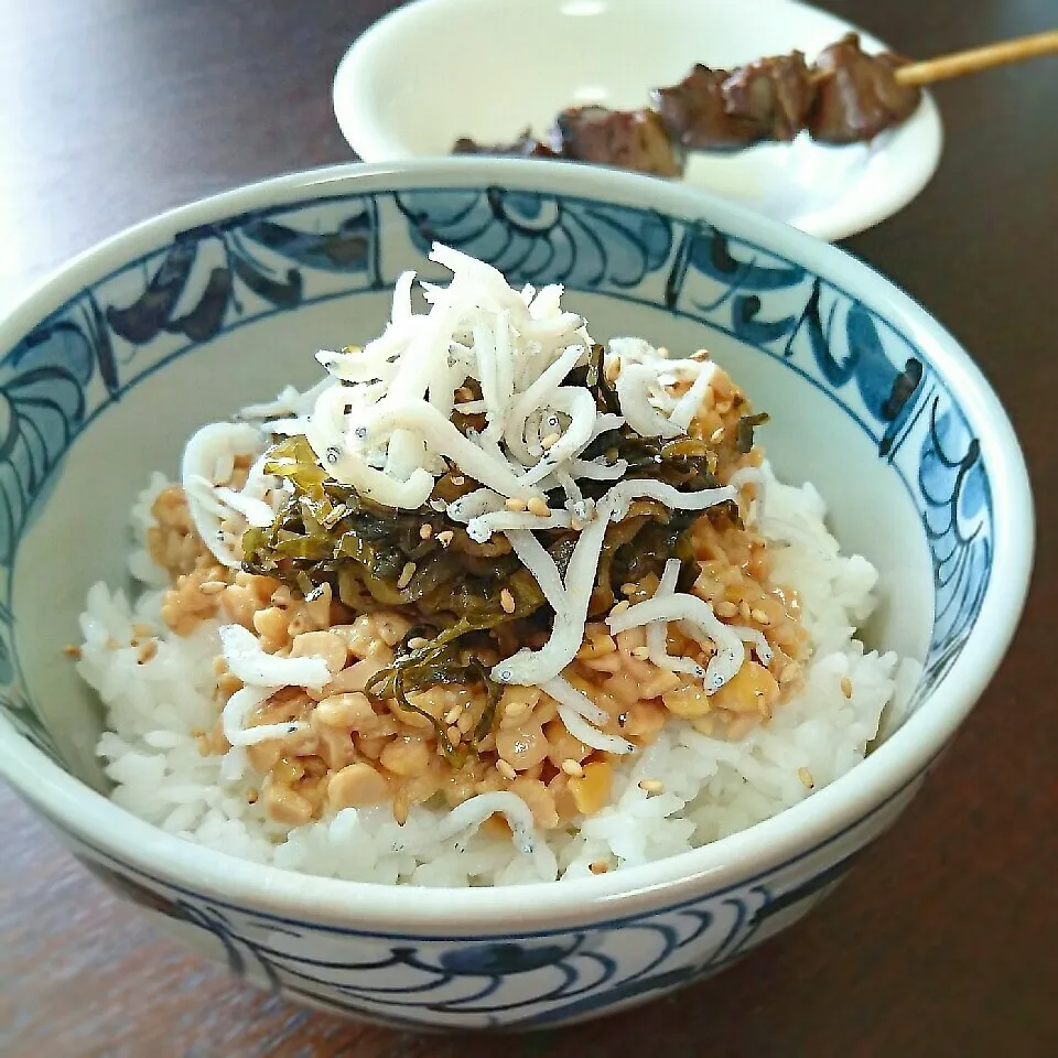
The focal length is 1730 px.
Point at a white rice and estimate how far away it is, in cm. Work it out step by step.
Location: (416, 849)
Opposite edges: (105, 756), (878, 716)
Apparent size = √((878 − 105)² + (756 − 716)²) = 774 px
Physical size ≈ 9.6 cm
Depth = focal length × physical size / apparent size = 1730 × 9.6 / 774 = 21.5 cm
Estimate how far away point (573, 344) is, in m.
0.221
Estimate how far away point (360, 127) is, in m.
0.319
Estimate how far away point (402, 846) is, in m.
0.205
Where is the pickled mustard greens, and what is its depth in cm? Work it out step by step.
Location: (463, 564)
Opposite edges: (247, 569), (732, 503)
Apparent size = √((732 − 247)² + (569 − 503)²) = 489 px
Physical size ≈ 6.0 cm
Depth = focal length × physical size / apparent size = 1730 × 6.0 / 489 = 21.2 cm
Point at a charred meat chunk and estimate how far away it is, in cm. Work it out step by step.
Location: (738, 104)
Opposite edges: (661, 117), (813, 89)
Apparent size = √((813 − 661)² + (117 − 89)²) = 155 px
Physical size ≈ 3.0 cm
Depth = focal length × physical size / apparent size = 1730 × 3.0 / 155 = 33.5 cm
